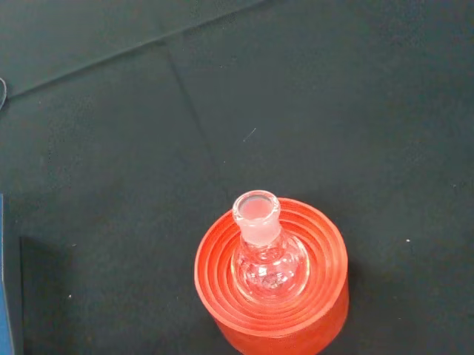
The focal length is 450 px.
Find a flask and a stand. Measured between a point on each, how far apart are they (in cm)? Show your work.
Flask: pixel (265, 255), depth ≈ 26.4 cm
Stand: pixel (222, 295), depth ≈ 28.1 cm
Difference across the image ≈ 3.8 cm
Depth difference = 28.1 − 26.4 = 1.7 cm
Distance = √(difference across the image² + depth difference²) = √(3.8² + 1.7²) = 4.2 cm
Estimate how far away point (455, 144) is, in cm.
36.7
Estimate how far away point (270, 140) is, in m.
0.411
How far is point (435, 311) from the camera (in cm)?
28.8
